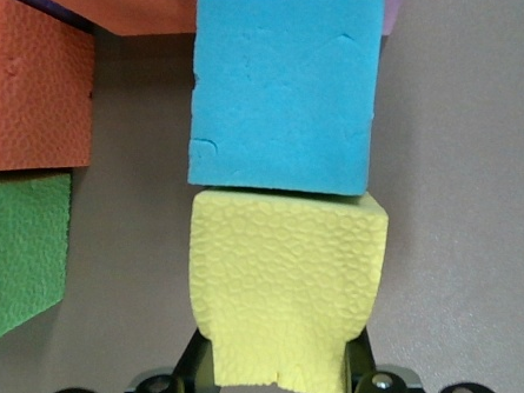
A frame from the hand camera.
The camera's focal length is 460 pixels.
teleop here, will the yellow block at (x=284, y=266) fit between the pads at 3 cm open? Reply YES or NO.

NO

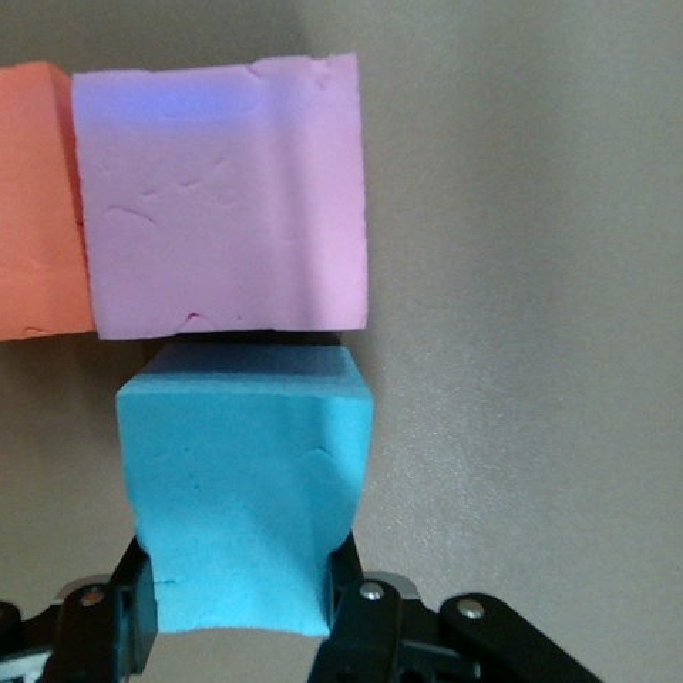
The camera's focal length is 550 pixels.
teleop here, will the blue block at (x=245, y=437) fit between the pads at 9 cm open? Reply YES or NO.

YES

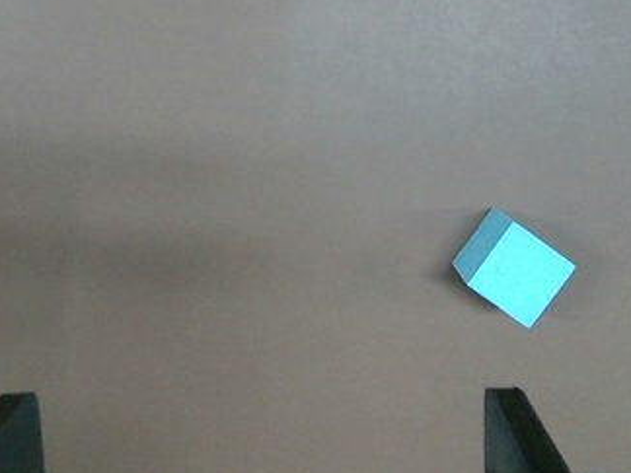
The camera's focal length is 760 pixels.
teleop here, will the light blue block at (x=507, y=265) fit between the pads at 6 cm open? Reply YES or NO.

NO

